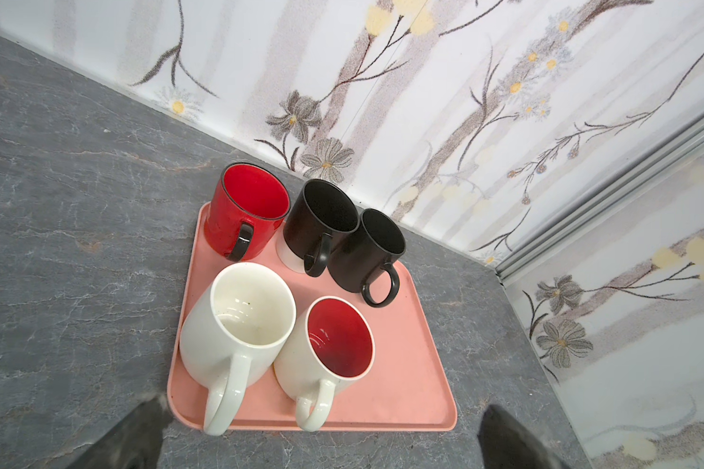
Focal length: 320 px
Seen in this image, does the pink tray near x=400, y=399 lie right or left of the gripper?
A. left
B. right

B. right

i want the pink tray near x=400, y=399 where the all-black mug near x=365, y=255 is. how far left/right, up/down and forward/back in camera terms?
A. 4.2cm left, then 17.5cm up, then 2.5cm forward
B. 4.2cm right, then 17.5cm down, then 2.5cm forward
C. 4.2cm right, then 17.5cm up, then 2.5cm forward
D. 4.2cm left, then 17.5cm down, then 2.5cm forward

A. 4.2cm left, then 17.5cm up, then 2.5cm forward

